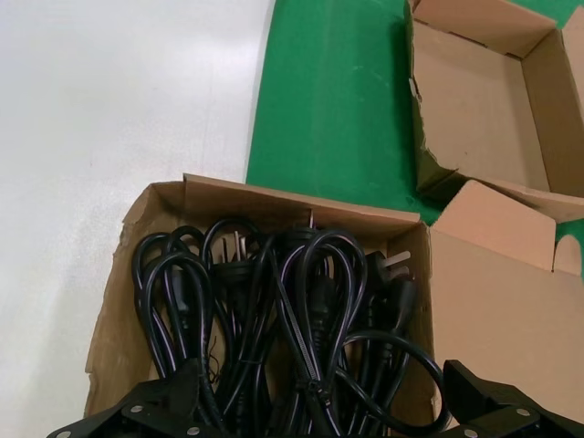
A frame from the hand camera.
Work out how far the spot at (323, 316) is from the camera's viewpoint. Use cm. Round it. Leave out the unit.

22

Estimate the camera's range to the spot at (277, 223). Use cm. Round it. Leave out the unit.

28

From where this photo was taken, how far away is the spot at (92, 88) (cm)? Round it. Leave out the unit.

29

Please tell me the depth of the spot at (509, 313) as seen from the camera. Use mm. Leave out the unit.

297

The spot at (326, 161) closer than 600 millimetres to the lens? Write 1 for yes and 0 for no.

1

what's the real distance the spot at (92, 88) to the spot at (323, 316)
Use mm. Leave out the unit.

262

